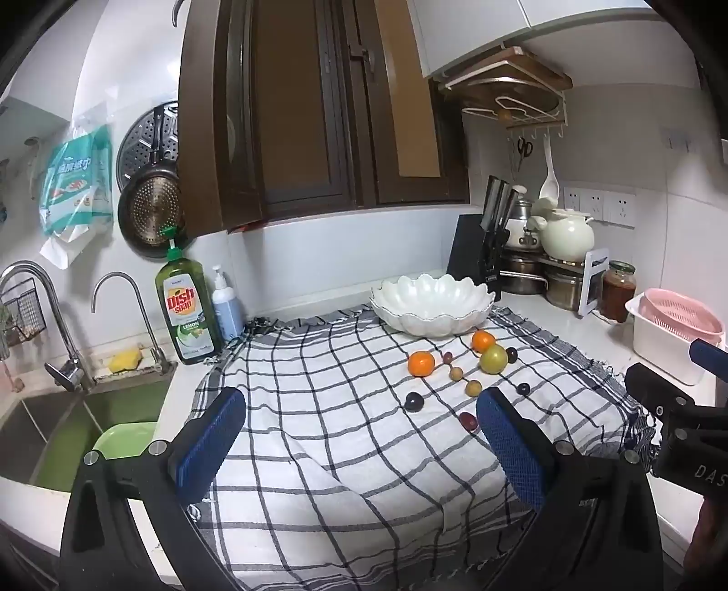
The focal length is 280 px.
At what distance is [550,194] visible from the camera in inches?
23.90

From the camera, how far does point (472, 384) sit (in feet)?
1.23

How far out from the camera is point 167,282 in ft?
1.51

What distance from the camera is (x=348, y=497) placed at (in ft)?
0.79

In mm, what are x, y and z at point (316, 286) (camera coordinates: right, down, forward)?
(-112, -58, 708)

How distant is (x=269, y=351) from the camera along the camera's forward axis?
56.5 cm

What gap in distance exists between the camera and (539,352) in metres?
0.45

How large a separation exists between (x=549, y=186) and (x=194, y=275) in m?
0.92

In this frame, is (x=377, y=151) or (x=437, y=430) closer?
(x=437, y=430)

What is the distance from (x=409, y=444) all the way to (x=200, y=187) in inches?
16.96

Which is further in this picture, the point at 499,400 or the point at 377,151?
the point at 377,151

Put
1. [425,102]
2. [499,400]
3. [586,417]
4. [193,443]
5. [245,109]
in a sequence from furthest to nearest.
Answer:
[425,102]
[245,109]
[586,417]
[499,400]
[193,443]

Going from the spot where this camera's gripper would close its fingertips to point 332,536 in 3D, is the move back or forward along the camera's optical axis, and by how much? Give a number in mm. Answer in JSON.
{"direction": "forward", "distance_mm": 71}

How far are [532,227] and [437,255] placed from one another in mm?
303

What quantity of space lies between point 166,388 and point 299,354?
32.3cm

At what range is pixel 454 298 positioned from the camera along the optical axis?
0.69 meters

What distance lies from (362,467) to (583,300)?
61.7 centimetres

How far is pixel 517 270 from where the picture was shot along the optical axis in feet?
2.33

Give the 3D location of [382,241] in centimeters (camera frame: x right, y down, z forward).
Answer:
(5.9, -18.1, 73.6)

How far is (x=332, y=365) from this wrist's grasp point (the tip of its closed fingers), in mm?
378

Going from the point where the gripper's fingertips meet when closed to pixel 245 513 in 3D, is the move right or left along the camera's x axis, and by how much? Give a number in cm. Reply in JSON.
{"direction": "left", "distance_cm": 12.4}

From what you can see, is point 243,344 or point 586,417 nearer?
point 586,417

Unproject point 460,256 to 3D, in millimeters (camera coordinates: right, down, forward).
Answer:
(267, -142, 709)

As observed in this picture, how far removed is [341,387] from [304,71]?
2.925 ft

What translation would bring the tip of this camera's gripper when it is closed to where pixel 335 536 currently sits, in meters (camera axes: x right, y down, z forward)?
(-0.024, 0.183, 0.072)

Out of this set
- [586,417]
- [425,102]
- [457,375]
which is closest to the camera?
[586,417]

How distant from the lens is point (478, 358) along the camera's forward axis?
465 mm
